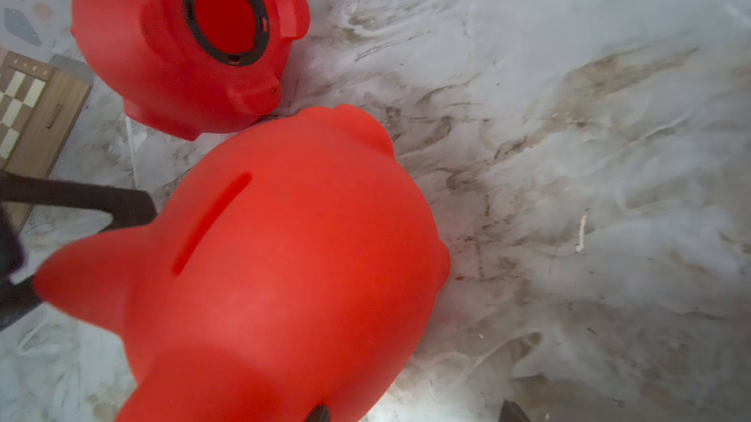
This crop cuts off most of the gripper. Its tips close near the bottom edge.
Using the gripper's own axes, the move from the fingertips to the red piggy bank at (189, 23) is 11.7 centimetres to the left, 10.5 centimetres up and 13.0 centimetres forward.
